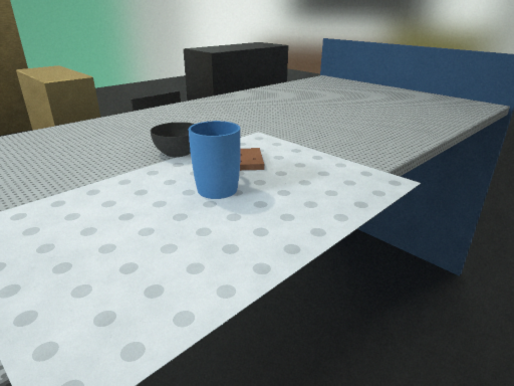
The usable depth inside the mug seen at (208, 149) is 0.109 metres.
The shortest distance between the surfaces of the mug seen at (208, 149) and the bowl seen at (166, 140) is 0.101 metres.
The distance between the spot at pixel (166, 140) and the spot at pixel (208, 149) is 0.211 metres.
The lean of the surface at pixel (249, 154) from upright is 90°.
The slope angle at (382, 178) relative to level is 0°.
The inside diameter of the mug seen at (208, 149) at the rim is 0.078 metres.
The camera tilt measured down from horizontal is 27°.
